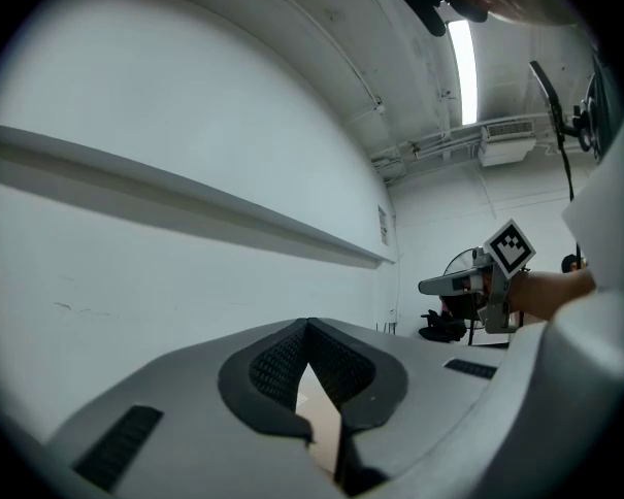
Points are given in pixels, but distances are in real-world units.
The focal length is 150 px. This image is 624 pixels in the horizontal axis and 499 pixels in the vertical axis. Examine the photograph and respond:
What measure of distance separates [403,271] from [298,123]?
265.3cm

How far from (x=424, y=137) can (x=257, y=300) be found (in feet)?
8.864

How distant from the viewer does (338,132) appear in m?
1.376

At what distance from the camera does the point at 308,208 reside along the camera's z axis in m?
0.849

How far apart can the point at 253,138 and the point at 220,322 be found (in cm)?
83.2

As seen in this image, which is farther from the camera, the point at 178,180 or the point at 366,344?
the point at 178,180

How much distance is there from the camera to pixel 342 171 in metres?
1.278

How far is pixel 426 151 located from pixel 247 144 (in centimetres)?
271.2

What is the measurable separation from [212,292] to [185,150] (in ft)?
1.813

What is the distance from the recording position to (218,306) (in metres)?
0.584

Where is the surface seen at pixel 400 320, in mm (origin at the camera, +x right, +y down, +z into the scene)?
(1518, 1220, 2363)

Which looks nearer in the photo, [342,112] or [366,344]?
[366,344]

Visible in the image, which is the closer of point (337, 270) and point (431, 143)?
point (337, 270)

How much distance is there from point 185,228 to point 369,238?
154.8 centimetres

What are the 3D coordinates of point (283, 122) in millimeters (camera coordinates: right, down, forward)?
(-166, -750, 746)

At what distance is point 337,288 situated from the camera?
130.3cm

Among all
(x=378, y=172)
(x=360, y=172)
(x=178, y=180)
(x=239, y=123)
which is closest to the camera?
(x=178, y=180)

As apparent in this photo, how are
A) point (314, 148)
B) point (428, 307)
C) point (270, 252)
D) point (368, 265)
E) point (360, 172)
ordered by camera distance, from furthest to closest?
1. point (428, 307)
2. point (368, 265)
3. point (360, 172)
4. point (314, 148)
5. point (270, 252)

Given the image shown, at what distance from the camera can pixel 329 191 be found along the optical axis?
105.4cm

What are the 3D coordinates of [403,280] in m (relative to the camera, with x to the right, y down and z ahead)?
(1.584, 0.554, 2.467)

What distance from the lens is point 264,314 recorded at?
75.3 cm

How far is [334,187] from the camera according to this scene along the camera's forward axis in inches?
44.08

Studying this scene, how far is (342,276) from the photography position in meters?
1.386
